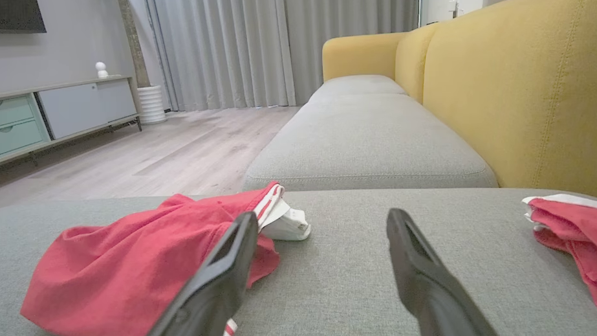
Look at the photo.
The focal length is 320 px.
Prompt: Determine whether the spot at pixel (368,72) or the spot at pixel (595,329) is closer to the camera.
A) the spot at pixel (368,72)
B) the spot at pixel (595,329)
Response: B)

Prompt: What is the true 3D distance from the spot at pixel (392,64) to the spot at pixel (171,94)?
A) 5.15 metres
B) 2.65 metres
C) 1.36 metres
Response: B)

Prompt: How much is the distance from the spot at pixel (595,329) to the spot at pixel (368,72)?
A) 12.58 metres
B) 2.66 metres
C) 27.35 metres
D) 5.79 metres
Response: B)

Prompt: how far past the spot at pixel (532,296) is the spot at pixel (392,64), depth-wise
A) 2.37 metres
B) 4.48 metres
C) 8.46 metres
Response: A)

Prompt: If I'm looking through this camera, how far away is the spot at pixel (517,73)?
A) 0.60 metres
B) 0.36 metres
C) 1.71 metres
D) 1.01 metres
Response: A)

